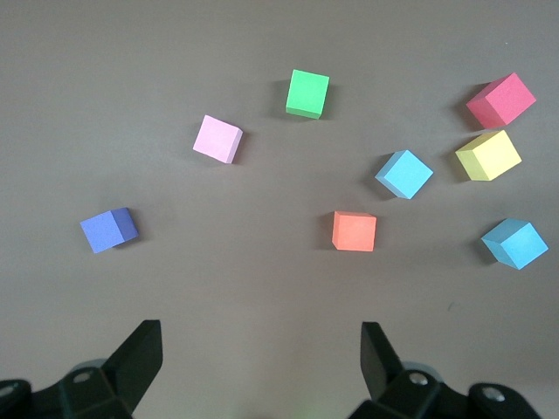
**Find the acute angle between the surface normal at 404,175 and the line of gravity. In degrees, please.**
Approx. 2 deg

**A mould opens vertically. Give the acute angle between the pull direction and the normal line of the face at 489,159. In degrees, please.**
Approx. 1 deg

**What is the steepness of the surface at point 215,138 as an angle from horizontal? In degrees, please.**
Approx. 0 deg

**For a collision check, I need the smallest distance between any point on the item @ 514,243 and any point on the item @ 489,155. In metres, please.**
Approx. 0.094 m

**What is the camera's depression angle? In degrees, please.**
Approx. 83 deg

